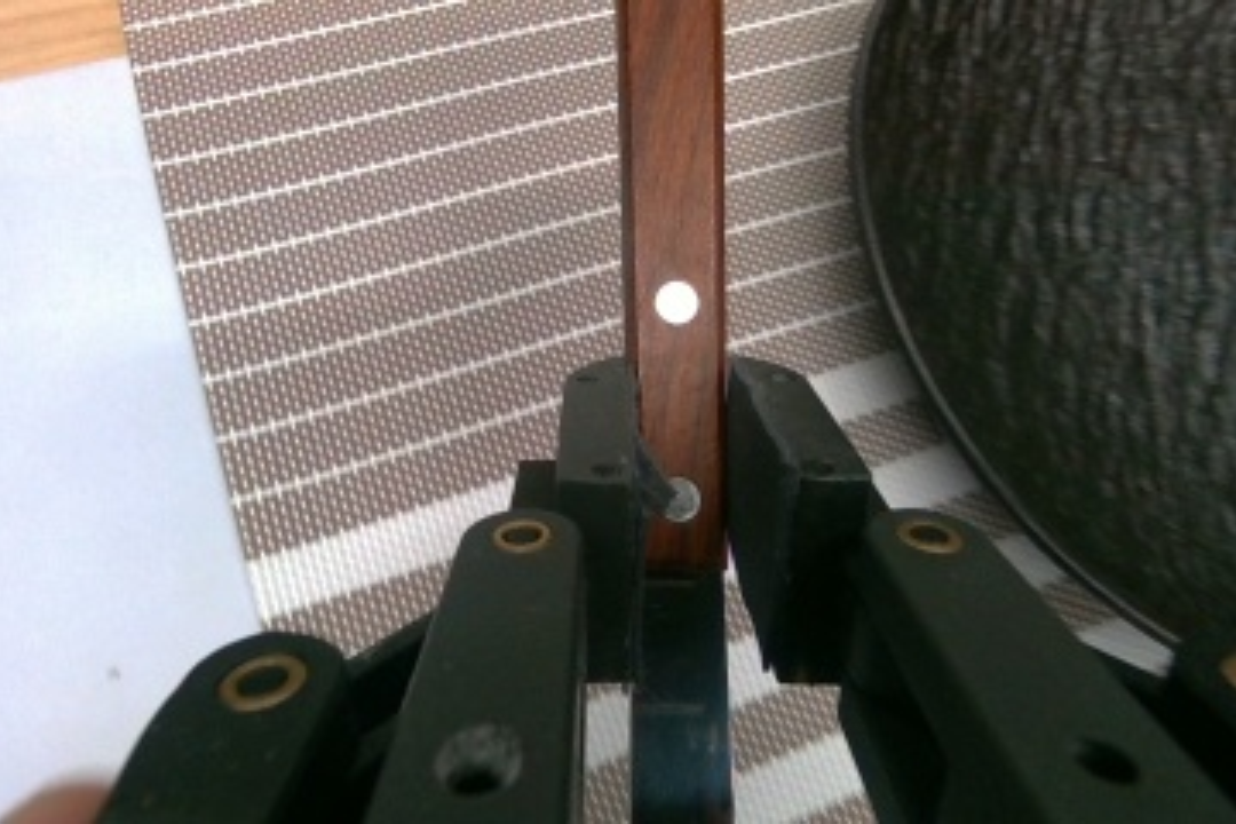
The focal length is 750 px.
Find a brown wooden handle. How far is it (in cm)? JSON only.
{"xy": [671, 36], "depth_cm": 9.7}
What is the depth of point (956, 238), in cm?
15.4
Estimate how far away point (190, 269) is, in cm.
15.4
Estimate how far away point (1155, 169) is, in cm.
16.9
